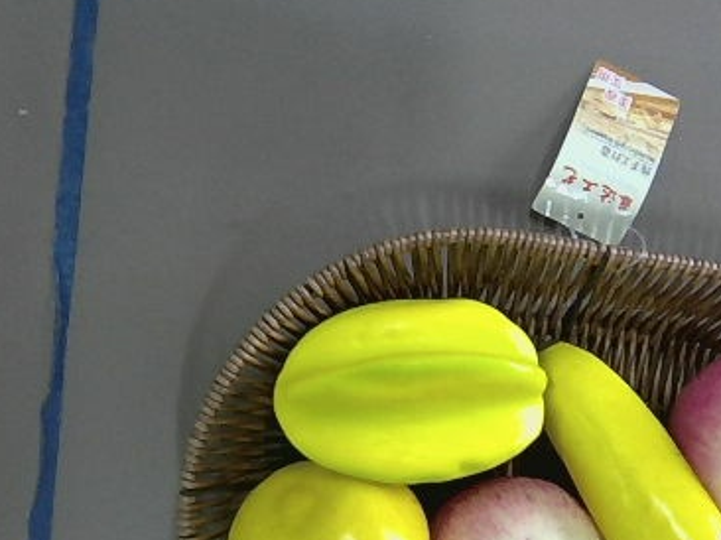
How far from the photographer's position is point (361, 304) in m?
0.364

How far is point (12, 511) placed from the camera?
38.9cm

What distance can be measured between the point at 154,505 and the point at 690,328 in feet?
0.796

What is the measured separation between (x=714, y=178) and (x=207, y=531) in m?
0.263

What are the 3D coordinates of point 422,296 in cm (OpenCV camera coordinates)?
(2.5, 1.1, 37.2)

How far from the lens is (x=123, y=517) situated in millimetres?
392

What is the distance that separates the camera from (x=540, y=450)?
0.377 metres

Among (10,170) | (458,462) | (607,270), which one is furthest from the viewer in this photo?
(10,170)

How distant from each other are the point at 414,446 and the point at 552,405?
2.44 inches

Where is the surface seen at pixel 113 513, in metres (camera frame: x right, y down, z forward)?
(-0.106, 0.104, 0.391)

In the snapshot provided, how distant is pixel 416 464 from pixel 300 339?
0.228 feet

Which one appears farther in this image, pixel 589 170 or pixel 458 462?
pixel 589 170

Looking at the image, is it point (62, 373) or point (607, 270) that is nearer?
point (607, 270)

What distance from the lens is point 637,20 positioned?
0.394 meters

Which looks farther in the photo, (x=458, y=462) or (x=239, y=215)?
(x=239, y=215)

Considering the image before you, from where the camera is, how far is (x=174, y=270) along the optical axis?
15.26 inches

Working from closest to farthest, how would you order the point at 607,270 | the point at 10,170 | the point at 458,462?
the point at 458,462 → the point at 607,270 → the point at 10,170

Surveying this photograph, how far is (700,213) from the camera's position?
0.401m

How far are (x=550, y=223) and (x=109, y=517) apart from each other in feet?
0.749

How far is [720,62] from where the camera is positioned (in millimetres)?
398

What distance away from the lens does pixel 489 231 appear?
1.142ft

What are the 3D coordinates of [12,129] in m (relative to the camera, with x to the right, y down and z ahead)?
(-0.143, -0.058, 0.380)

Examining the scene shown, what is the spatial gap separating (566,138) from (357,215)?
95mm
